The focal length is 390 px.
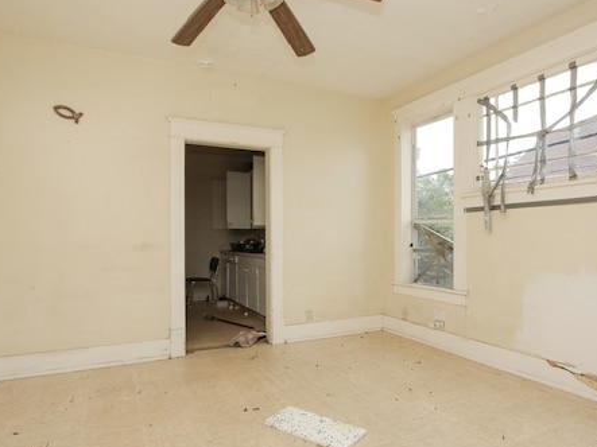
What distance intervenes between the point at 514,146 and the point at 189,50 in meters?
2.84

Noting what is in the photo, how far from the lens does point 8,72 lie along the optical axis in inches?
123

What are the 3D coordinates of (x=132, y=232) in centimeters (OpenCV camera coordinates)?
(-146, 8, 346)

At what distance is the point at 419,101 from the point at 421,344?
2487 millimetres

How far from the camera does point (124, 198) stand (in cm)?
345

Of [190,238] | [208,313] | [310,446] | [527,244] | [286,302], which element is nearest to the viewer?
[310,446]

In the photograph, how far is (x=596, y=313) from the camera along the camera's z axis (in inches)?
101

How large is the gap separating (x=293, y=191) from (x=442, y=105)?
1.71 m

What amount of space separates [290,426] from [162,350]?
5.73 feet

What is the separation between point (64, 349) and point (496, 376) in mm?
3477

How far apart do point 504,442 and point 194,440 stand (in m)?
1.66

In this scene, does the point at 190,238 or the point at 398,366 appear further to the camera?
the point at 190,238

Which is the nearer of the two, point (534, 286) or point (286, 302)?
point (534, 286)

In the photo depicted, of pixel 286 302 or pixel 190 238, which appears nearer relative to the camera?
pixel 286 302

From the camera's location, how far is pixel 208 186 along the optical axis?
7.04 m

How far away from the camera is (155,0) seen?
8.77ft

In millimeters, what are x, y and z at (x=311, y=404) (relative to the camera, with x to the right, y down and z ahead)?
(89, 1190, 2537)

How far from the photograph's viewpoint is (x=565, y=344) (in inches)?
108

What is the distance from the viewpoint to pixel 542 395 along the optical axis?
2.64 m

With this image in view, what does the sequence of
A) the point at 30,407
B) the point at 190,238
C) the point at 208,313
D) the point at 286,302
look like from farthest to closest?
the point at 190,238 > the point at 208,313 > the point at 286,302 > the point at 30,407

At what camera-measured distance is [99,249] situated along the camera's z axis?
11.0 ft

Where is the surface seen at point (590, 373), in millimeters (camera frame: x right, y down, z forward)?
(1969, 1012, 2576)

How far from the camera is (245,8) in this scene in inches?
83.4
